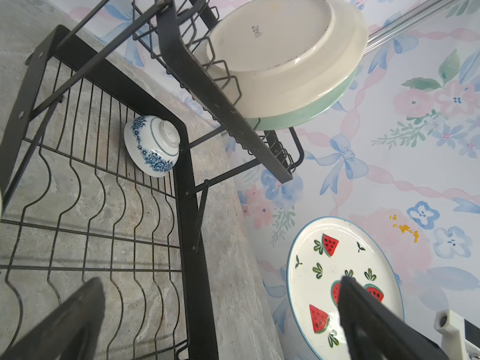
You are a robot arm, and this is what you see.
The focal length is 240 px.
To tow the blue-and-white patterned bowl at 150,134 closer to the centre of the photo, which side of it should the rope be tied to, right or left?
right
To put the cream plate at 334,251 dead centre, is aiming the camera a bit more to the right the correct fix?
yes
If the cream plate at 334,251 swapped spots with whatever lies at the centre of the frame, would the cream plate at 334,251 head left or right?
left
